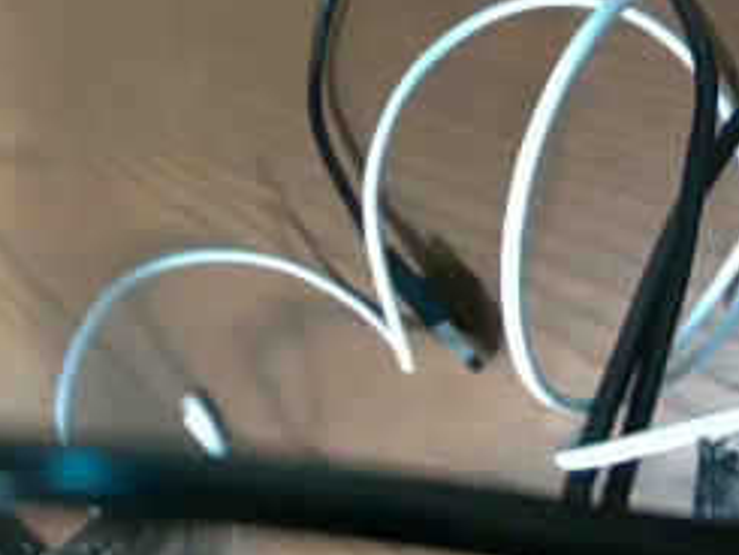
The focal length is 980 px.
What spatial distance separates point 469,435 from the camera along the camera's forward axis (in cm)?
26.5

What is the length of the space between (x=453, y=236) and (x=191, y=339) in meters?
0.147

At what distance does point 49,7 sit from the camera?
0.433 meters

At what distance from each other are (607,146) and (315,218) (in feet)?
0.365

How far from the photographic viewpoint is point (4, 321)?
0.516m

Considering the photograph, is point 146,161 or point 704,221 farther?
point 146,161

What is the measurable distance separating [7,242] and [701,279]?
0.392m

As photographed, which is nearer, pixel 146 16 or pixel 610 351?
pixel 610 351

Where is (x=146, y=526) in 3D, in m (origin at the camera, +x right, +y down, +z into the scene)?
(-0.019, 0.021, 0.087)

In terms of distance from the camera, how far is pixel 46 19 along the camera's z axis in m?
0.437

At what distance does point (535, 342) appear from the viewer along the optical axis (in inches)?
9.56

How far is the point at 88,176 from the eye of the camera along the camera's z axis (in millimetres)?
422

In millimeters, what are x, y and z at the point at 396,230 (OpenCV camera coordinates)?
(8, -13, 277)

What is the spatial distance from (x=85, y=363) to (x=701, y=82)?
32.7 centimetres

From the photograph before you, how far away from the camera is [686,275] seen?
203 millimetres

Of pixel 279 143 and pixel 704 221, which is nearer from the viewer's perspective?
pixel 704 221

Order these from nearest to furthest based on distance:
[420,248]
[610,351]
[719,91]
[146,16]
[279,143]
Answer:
[719,91] < [610,351] < [420,248] < [279,143] < [146,16]

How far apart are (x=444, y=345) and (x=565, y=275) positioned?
0.041 meters

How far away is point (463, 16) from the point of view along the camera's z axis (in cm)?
24.7

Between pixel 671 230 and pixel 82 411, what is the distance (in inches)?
12.77

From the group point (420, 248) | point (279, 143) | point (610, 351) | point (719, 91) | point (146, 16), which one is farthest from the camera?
point (146, 16)

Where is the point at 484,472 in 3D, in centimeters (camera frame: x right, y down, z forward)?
(3.1, 5.1, 26.2)

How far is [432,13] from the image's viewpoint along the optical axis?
25.6 cm
